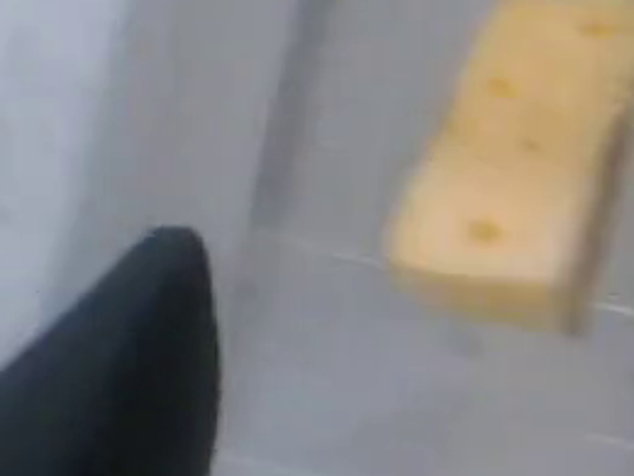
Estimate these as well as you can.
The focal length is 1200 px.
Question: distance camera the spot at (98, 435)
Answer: It's roughly 10.0 cm from the lens.

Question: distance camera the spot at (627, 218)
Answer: It's roughly 38.5 cm from the lens.

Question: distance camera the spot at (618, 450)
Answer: It's roughly 38.7 cm from the lens.

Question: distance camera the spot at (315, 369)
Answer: It's roughly 31.7 cm from the lens.

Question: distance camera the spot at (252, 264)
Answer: It's roughly 27.3 cm from the lens.

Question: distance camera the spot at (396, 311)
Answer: It's roughly 35.2 cm from the lens.

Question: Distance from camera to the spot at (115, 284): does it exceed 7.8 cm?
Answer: Yes.

